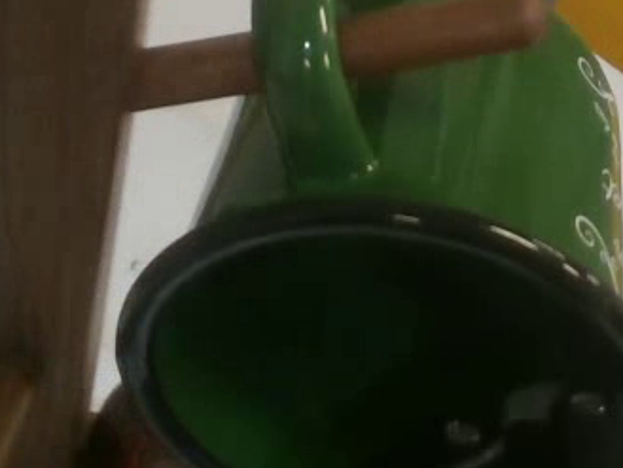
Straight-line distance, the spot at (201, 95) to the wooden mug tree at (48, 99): 2.1cm.
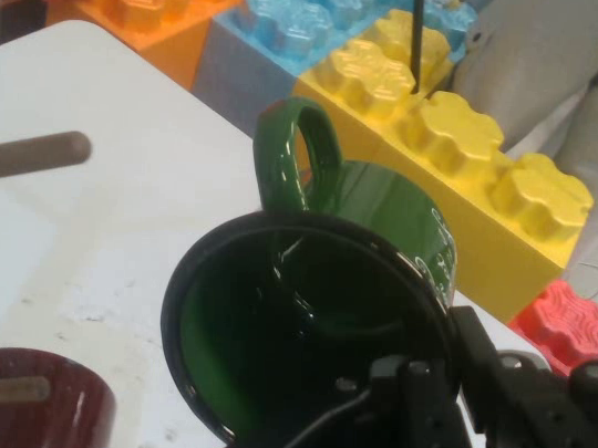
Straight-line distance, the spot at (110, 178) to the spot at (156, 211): 4.9cm.
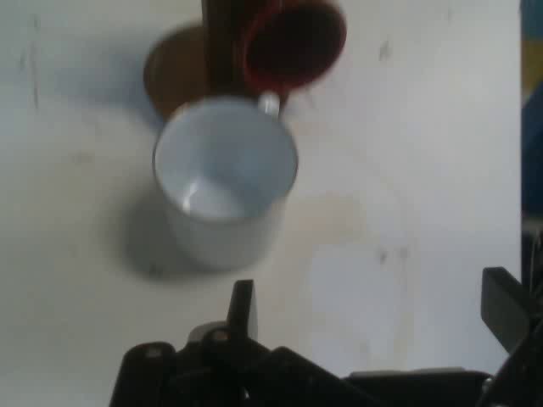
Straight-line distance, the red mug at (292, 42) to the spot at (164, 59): 13.0cm.
